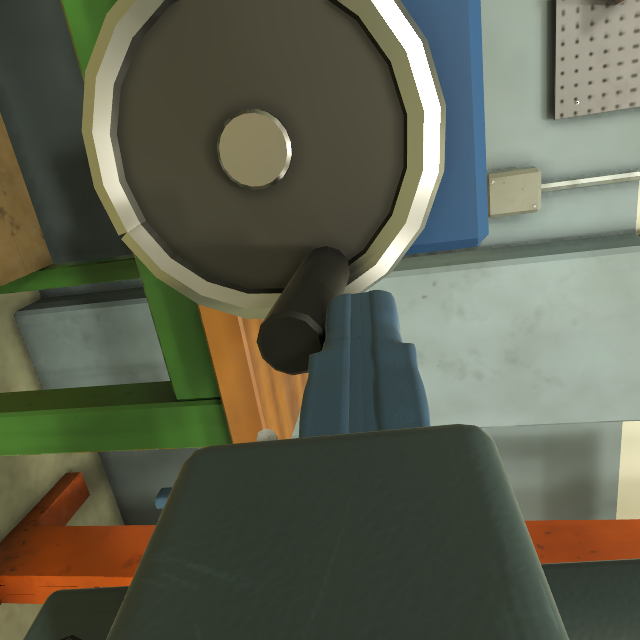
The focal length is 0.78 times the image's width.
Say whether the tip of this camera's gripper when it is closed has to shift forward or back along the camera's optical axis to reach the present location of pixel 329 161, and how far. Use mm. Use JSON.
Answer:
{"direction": "forward", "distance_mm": 43}

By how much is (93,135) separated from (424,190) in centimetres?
14.2

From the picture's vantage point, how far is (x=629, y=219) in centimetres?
107.0

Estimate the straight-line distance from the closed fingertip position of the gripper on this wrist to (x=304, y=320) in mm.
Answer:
26

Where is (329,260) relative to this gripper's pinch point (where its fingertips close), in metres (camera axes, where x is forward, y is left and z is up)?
(0.038, 0.010, 0.023)

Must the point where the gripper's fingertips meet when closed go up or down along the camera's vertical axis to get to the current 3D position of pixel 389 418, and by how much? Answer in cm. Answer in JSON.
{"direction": "down", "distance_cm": 2.1}

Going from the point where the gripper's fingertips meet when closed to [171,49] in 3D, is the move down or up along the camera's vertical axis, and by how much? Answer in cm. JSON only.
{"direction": "up", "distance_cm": 10.7}

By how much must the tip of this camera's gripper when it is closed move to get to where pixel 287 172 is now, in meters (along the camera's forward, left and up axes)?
(0.047, 0.028, 0.061)

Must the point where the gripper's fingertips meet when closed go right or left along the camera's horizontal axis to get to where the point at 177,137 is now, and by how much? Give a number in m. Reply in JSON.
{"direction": "left", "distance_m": 0.075}

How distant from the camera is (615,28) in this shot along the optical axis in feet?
3.057

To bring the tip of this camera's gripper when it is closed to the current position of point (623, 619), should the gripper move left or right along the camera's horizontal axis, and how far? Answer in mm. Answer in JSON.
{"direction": "right", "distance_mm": 16}

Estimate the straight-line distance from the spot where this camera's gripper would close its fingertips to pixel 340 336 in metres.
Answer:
0.032

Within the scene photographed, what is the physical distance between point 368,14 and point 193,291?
0.135m

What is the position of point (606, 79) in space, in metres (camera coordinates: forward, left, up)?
(0.964, -0.546, 0.458)

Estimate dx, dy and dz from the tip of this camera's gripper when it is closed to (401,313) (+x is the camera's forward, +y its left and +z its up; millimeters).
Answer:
(927, -162, 12)

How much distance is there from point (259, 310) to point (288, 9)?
123 mm

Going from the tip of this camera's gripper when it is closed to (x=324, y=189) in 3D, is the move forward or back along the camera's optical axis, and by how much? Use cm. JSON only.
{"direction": "forward", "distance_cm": 4.8}

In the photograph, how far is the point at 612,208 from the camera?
1.067 metres

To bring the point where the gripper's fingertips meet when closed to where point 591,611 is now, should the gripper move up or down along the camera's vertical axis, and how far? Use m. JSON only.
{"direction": "down", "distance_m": 0.032}

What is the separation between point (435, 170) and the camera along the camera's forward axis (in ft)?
0.665
